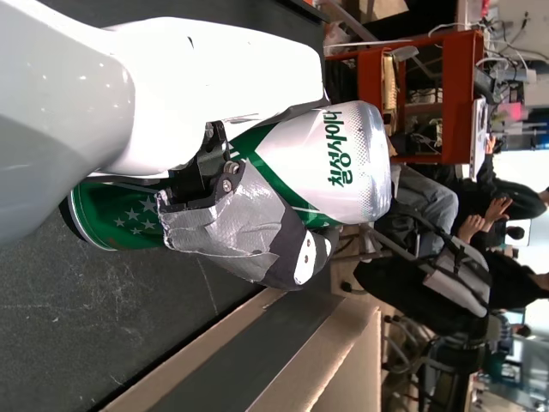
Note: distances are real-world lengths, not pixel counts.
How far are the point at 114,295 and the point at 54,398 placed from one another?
5.2 cm

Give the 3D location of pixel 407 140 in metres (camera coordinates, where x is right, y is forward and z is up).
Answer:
(0.526, 1.435, 0.279)

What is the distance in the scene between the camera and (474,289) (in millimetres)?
1260

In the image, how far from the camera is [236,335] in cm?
23.4

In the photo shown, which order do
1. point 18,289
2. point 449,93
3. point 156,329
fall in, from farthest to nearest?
1. point 449,93
2. point 156,329
3. point 18,289

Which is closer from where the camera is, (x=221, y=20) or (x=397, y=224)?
(x=221, y=20)

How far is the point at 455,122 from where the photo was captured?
112.4 cm

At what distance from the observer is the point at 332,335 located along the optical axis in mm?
235

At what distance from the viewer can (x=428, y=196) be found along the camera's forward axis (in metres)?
1.919

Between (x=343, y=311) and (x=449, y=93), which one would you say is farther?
(x=449, y=93)

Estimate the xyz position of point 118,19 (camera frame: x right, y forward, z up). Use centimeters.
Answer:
(-9.0, 18.7, 10.3)

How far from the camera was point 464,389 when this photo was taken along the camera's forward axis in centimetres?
234.6

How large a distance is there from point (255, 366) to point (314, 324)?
60 mm

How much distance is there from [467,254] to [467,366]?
57.45 inches

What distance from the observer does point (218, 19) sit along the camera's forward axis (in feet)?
0.832

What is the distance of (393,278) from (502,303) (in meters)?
0.678

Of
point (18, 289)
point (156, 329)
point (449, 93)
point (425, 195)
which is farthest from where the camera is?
point (425, 195)

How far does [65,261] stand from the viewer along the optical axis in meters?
0.161

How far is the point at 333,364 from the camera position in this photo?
207 millimetres

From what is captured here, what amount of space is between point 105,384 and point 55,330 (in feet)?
0.149

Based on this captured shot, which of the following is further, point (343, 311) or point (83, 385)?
point (343, 311)

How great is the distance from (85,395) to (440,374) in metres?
2.807

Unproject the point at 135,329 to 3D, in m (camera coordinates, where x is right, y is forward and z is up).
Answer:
(-0.085, 0.196, -0.071)
